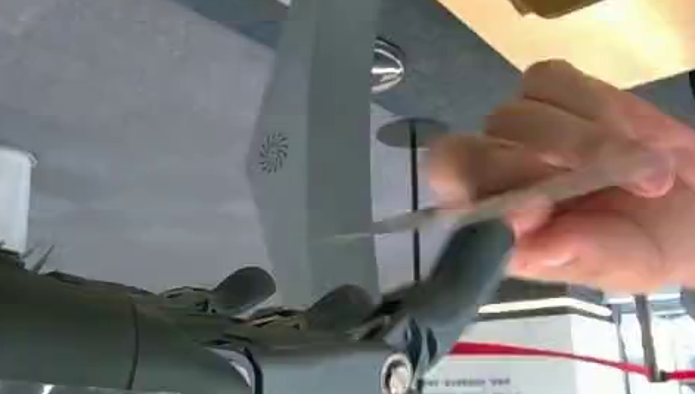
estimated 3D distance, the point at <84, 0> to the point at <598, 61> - 157 centimeters
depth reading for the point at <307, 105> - 134 centimeters
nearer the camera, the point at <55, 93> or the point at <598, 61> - the point at <598, 61>
